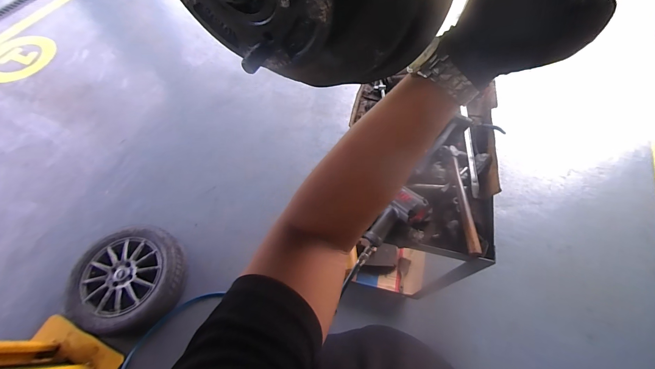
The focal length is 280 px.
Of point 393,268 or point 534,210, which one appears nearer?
point 393,268

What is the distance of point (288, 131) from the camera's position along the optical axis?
2.122 metres

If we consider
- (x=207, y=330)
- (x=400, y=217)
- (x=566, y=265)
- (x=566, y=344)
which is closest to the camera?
(x=207, y=330)

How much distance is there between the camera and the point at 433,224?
32.20 inches

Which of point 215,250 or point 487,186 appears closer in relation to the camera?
point 487,186

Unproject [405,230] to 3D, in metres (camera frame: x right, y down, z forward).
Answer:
(0.207, 0.122, 0.742)

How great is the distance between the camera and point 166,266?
1.434 m

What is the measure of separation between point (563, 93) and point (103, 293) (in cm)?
287.1

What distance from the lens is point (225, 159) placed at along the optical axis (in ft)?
6.160

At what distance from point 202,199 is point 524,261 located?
194.0 cm

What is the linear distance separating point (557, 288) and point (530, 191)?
21.89 inches

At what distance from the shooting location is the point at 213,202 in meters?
1.793

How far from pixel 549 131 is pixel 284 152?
1790mm

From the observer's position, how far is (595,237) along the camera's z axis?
5.177 ft

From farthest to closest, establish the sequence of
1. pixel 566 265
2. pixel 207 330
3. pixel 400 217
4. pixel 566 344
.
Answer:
pixel 566 265, pixel 566 344, pixel 400 217, pixel 207 330

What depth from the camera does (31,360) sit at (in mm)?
1324

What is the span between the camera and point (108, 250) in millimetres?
1505

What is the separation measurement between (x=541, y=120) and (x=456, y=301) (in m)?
1.296

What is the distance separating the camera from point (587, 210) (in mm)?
1662

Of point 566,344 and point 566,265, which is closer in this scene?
point 566,344

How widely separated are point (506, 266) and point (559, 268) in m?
0.252

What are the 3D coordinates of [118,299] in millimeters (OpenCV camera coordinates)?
(-1015, 557, 1362)

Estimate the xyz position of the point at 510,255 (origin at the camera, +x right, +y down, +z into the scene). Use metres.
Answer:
(1.037, 0.400, 1.588)
